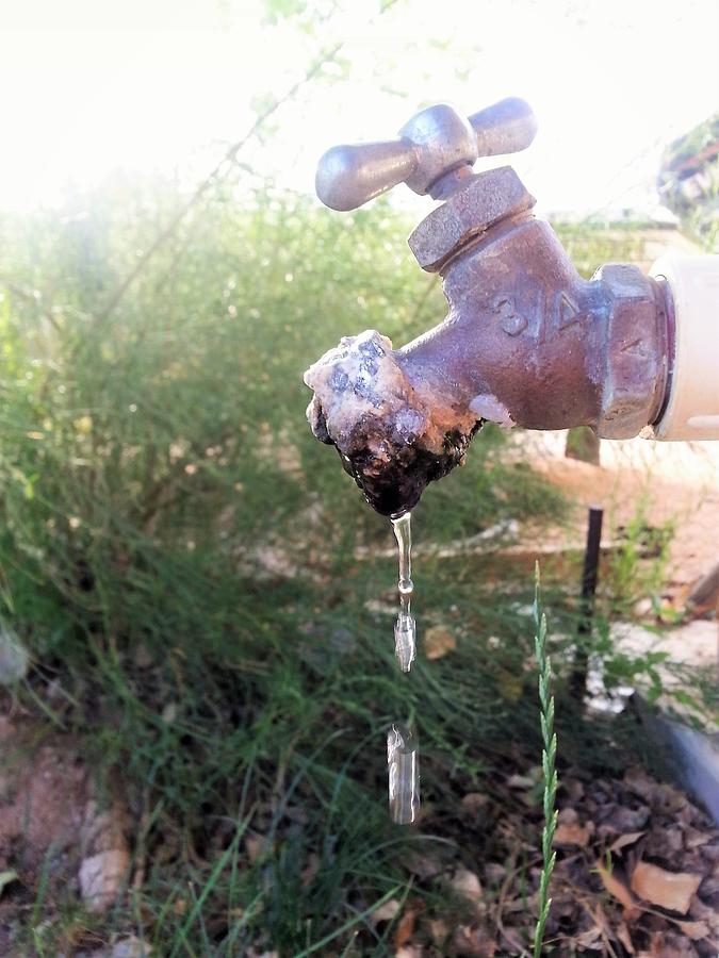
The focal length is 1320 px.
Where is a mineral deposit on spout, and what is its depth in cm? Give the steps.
Location: (383, 422)
Opposite edges: (330, 349), (430, 481)
Size in the image = sqrt((430 - 330)^2 + (481 - 349)^2) = 166 px
True size ≈ 3.0 cm
Distance = focal length * true size / size in the image = 1320 * 3.0 / 166 = 23.9 cm
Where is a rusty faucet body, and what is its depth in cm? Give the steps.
Location: (488, 319)
Opposite edges: (462, 457), (472, 118)
Size in the image = sqrt((472 - 462)^2 + (457 - 118)^2) = 339 px
True size ≈ 6.3 cm
Distance = focal length * true size / size in the image = 1320 * 6.3 / 339 = 24.5 cm
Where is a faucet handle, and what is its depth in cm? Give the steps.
Location: (424, 152)
Opposite edges: (315, 188), (533, 118)
Size in the image = sqrt((533 - 315)^2 + (188 - 118)^2) = 229 px
True size ≈ 4.2 cm
Distance = focal length * true size / size in the image = 1320 * 4.2 / 229 = 24.2 cm
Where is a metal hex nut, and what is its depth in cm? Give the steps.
Location: (628, 352)
Opposite edges: (626, 438), (631, 265)
Size in the image = sqrt((631 - 626)^2 + (438 - 265)^2) = 173 px
True size ≈ 3.2 cm
Distance = focal length * true size / size in the image = 1320 * 3.2 / 173 = 24.4 cm
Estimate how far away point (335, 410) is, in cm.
23.7
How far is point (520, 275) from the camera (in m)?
0.248
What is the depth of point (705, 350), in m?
0.238
